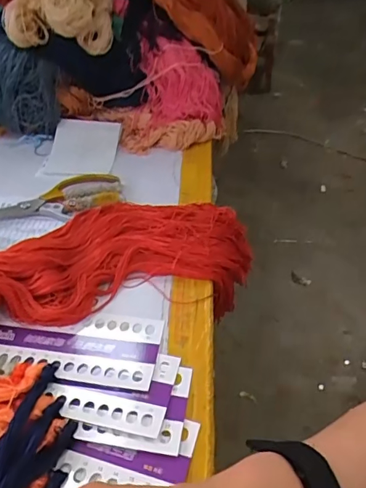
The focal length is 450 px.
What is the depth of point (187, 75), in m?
0.70
